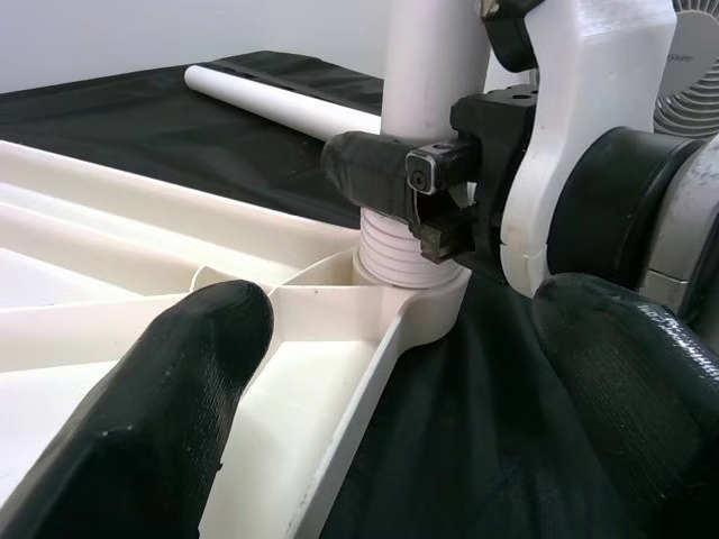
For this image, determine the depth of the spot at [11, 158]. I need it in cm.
26.6
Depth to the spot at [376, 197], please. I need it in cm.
15.2
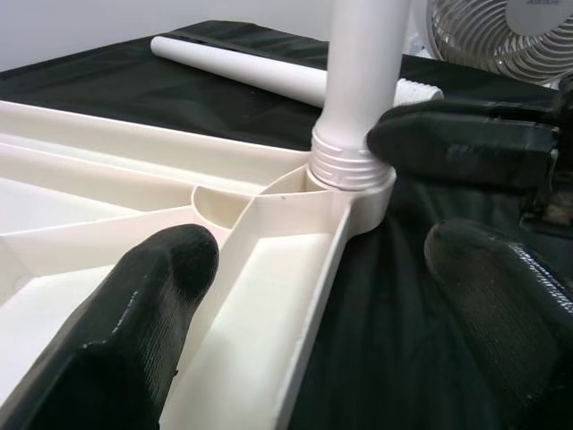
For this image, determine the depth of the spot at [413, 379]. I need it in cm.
14.6
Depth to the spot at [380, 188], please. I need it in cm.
18.9
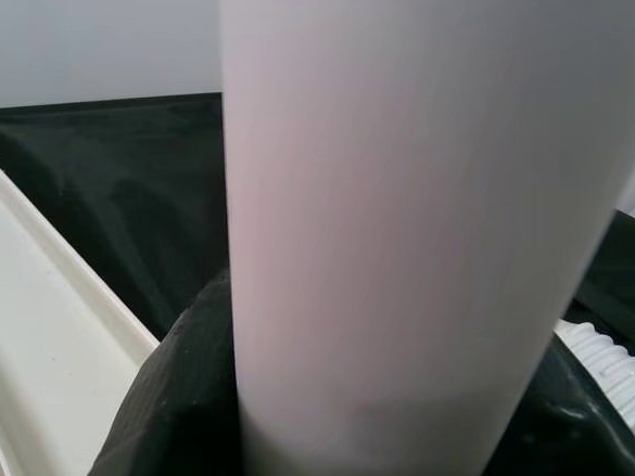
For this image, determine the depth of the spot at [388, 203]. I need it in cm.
4.8
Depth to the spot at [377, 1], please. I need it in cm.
4.0
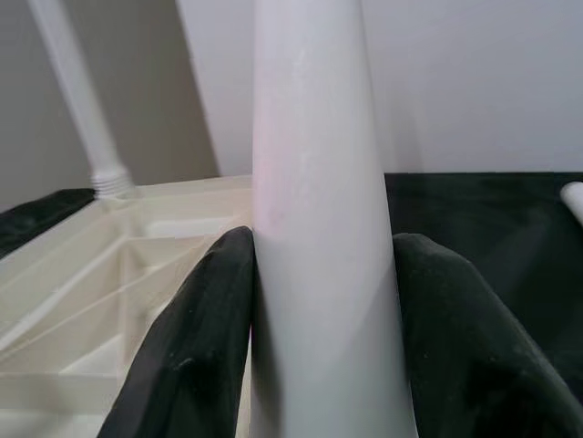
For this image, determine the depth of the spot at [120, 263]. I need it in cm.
35.6
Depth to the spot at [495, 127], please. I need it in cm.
42.3
